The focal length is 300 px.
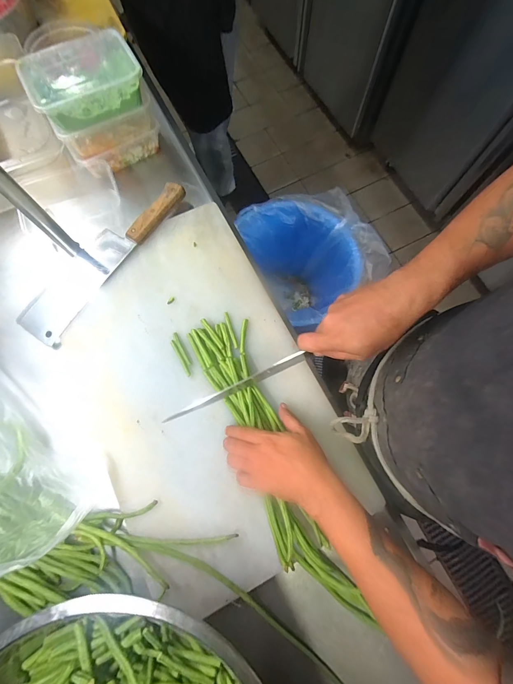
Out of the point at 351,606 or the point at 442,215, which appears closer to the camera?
the point at 351,606

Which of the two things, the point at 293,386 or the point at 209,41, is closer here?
the point at 293,386

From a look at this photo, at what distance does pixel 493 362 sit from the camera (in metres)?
0.234

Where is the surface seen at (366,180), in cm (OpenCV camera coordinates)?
(61.7, -91.2, 167.4)

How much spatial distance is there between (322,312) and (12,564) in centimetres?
83.2

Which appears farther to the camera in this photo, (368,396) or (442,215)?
(442,215)

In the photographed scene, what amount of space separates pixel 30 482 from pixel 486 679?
0.523 m

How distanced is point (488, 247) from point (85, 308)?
0.567m

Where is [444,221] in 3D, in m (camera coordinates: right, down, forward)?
(0.925, -0.591, 1.460)

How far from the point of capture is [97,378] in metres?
0.492

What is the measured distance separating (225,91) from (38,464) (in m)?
1.243

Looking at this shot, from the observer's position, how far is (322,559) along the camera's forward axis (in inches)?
15.54

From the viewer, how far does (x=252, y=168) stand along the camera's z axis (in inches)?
69.07

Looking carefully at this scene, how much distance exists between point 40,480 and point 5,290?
0.349m

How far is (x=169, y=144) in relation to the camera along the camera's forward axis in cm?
61.5

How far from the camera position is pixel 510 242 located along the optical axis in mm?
294

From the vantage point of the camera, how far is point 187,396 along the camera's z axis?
47.5 cm

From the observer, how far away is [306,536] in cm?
40.0

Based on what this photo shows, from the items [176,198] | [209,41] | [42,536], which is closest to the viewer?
[42,536]

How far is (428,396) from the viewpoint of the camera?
11.34 inches

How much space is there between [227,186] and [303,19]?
3.099 feet

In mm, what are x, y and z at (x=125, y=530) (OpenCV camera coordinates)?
(-185, 267, 421)

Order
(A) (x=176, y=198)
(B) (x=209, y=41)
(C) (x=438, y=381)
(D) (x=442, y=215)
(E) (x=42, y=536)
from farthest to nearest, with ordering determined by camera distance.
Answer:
(D) (x=442, y=215)
(B) (x=209, y=41)
(A) (x=176, y=198)
(E) (x=42, y=536)
(C) (x=438, y=381)
